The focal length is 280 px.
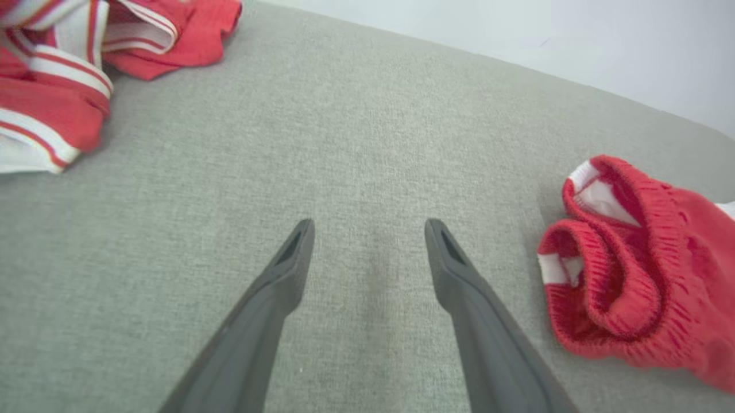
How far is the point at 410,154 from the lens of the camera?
187 mm

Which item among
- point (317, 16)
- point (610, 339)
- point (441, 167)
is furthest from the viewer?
point (317, 16)

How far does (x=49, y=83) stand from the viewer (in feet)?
0.452

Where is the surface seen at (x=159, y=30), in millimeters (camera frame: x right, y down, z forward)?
(-142, -115, 190)

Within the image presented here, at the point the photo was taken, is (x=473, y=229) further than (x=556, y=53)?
No

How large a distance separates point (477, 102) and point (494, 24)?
1.134ft

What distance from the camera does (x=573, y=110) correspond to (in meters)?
0.281

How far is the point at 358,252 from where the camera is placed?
14.3 centimetres

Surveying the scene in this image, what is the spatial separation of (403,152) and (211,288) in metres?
0.133

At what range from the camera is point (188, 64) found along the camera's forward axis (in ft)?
0.655

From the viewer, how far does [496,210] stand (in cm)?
17.4

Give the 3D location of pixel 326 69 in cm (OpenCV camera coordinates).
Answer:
(-3.2, -10.5, 23.2)

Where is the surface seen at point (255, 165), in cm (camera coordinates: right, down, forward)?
(-6.2, -1.8, 16.0)

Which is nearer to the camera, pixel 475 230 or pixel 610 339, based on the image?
pixel 610 339

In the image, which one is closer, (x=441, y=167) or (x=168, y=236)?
(x=168, y=236)

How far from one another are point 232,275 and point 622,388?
199 millimetres

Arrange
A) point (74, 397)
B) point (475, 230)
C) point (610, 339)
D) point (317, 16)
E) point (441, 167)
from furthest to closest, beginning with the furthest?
point (317, 16)
point (441, 167)
point (475, 230)
point (610, 339)
point (74, 397)

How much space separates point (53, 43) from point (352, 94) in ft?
0.568

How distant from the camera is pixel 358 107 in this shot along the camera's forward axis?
0.207 metres

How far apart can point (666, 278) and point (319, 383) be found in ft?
0.502

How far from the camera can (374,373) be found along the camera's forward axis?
0.387ft

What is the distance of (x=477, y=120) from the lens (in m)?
0.226

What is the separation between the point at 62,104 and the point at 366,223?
16.1cm
